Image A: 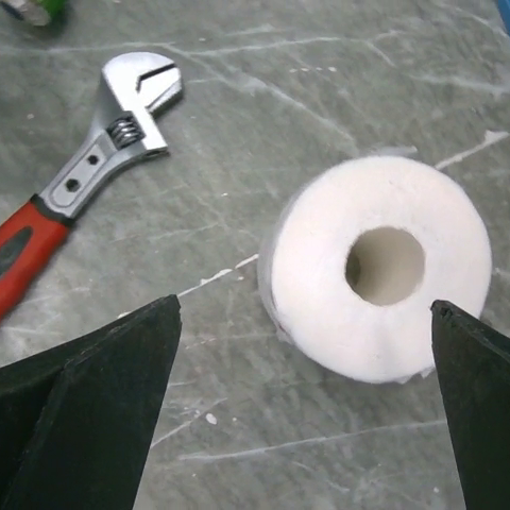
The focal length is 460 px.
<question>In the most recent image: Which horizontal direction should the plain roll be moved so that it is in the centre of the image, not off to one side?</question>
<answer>left</answer>
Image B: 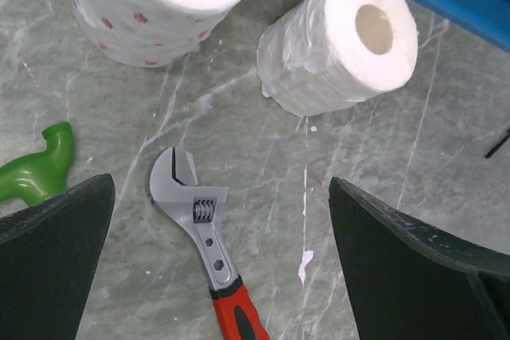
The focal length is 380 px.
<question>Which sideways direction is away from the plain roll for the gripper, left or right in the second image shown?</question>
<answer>left</answer>
